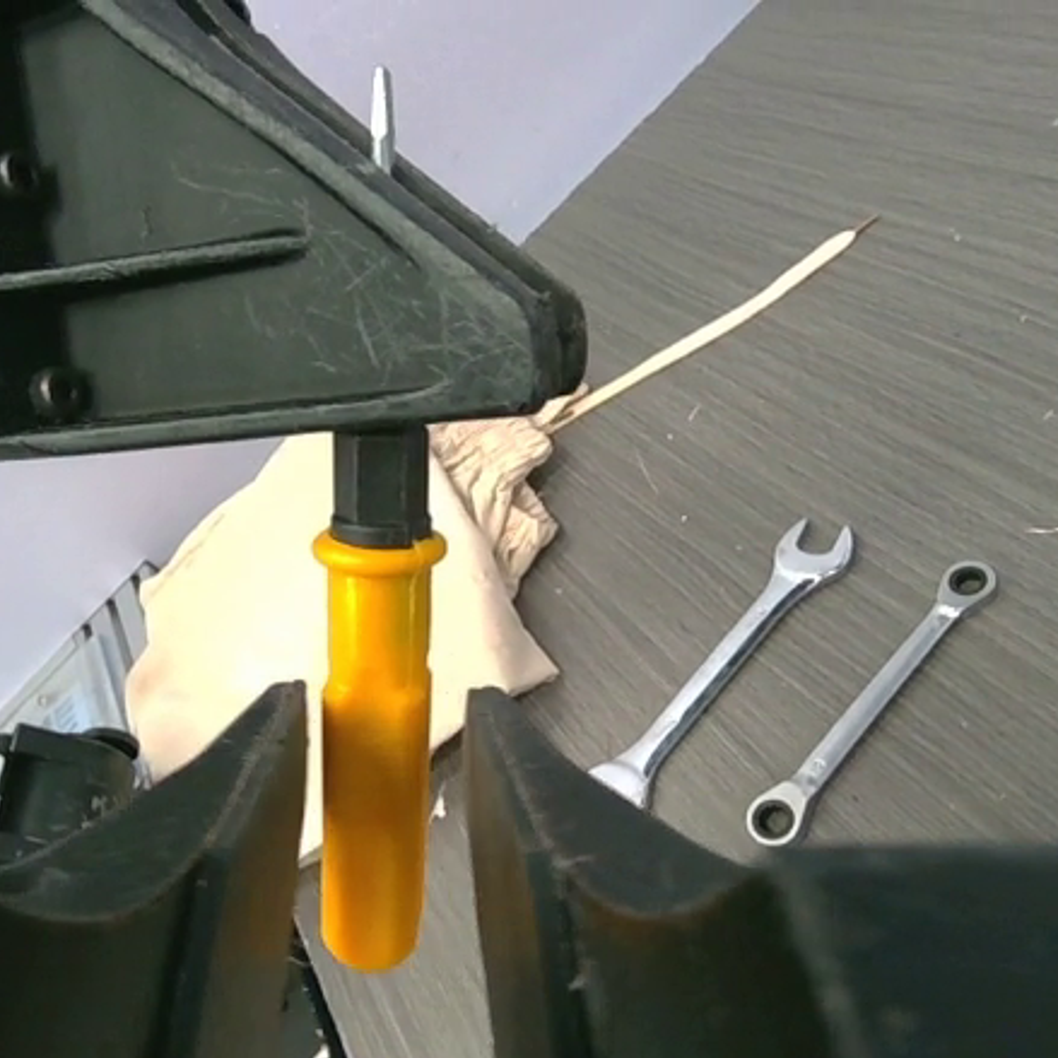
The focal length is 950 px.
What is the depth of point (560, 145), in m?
0.70
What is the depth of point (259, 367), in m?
0.13
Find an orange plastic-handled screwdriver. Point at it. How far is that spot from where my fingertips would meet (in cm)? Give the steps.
Where the fingertips would meet: pixel (382, 703), depth ≈ 14.9 cm
Orange plastic-handled screwdriver: pixel (374, 750), depth ≈ 13.4 cm
Ahead = object depth − fingertip depth = 13.4 − 14.9 = -1.5 cm
Right of the fingertips ≈ -0.1 cm
Down from the fingertips ≈ 0.5 cm
Distance = √(ahead² + right² + down²) = √((-1.5)² + (-0.1)² + 0.5²) = 1.6 cm
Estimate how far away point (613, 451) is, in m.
0.52
